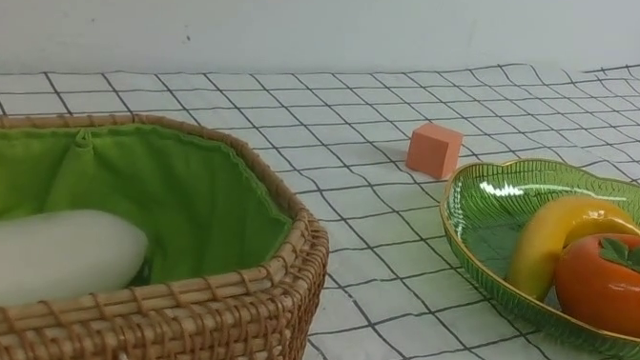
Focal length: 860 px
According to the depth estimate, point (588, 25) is 1.172 m from the camera.
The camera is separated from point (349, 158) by 0.794 m.
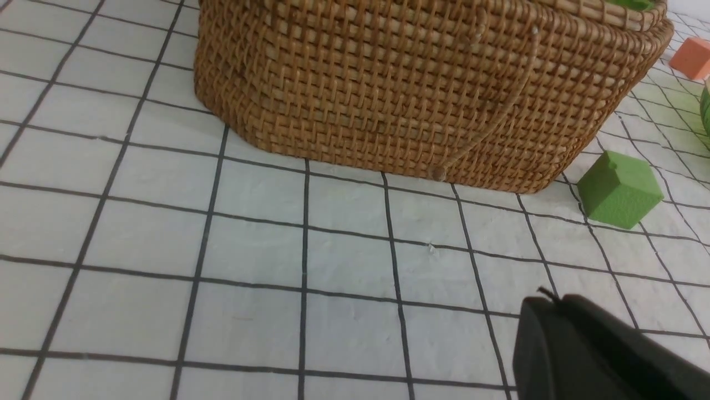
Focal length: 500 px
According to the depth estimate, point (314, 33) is 0.238 m from the camera.
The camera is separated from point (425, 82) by 0.260 m.
